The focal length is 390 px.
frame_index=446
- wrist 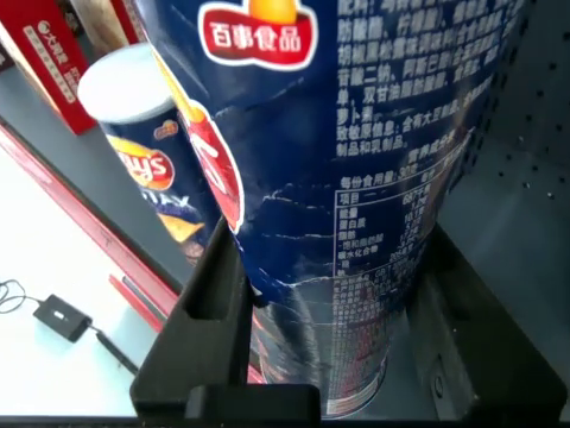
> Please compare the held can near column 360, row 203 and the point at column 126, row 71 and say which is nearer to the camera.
The held can near column 360, row 203
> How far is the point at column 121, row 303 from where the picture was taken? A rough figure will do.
147 centimeters
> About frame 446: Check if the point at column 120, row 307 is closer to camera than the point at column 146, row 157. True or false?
False
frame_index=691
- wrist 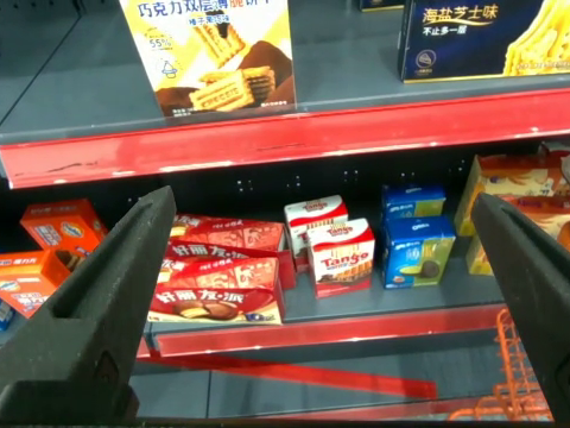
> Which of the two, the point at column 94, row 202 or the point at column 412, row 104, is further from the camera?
The point at column 94, row 202
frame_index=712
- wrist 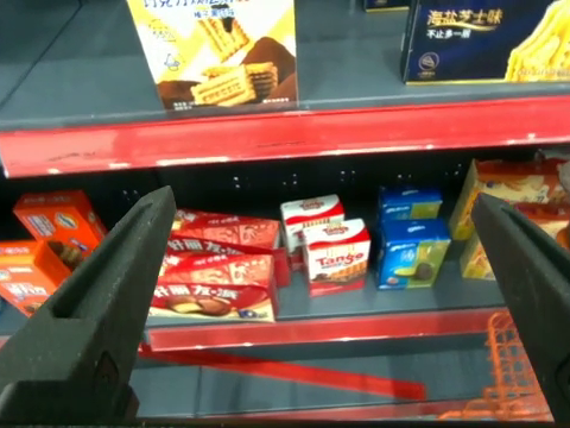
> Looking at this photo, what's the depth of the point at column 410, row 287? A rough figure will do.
64 centimeters
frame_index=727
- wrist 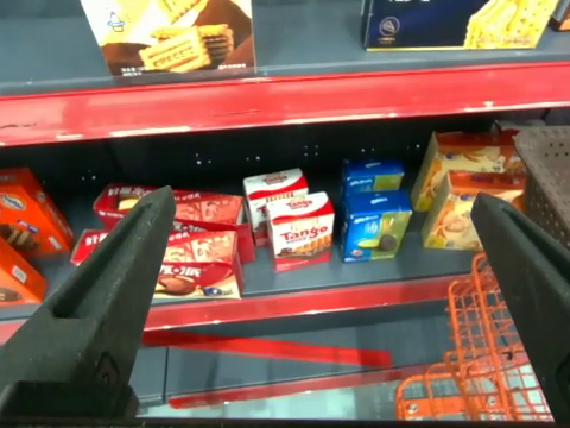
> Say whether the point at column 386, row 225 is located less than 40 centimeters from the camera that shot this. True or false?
False
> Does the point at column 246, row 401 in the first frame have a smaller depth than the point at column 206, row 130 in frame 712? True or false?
True
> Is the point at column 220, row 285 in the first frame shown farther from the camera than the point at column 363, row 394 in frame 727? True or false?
False
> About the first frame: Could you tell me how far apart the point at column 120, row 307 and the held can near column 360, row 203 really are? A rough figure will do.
157 centimeters
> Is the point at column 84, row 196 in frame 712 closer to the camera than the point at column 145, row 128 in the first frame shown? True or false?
False
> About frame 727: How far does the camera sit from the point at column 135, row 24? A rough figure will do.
27 centimeters
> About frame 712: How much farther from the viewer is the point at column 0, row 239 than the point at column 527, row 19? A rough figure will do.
42 centimeters
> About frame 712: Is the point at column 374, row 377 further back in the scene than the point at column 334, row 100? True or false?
True
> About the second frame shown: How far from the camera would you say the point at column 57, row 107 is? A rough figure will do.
38 centimeters
